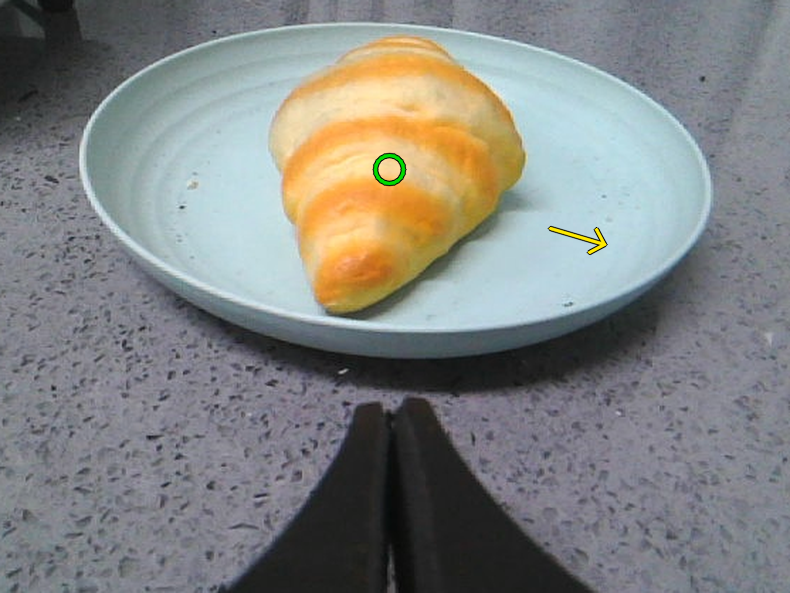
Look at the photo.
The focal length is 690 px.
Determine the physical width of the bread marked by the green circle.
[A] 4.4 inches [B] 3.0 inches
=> [B] 3.0 inches
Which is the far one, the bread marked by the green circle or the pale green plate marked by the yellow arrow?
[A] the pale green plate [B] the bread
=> [A] the pale green plate
